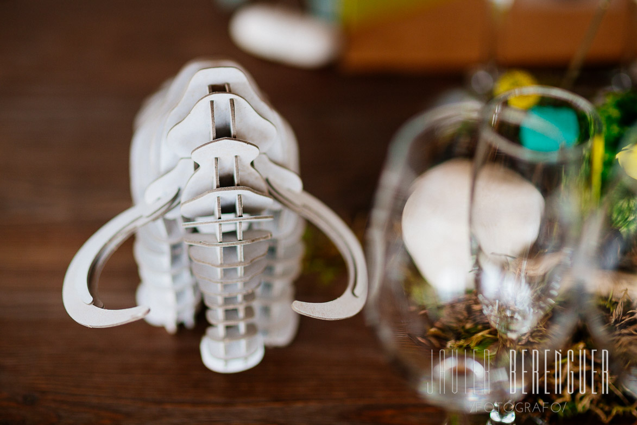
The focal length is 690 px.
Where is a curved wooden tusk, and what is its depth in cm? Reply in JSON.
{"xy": [343, 246], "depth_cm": 29.8}
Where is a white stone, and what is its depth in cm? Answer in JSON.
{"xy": [452, 220], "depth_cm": 35.1}
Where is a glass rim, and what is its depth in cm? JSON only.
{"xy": [532, 152], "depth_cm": 28.9}
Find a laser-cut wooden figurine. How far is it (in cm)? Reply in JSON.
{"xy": [215, 221], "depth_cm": 27.1}
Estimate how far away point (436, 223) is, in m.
0.353
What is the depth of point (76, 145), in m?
0.479
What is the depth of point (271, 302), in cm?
33.3
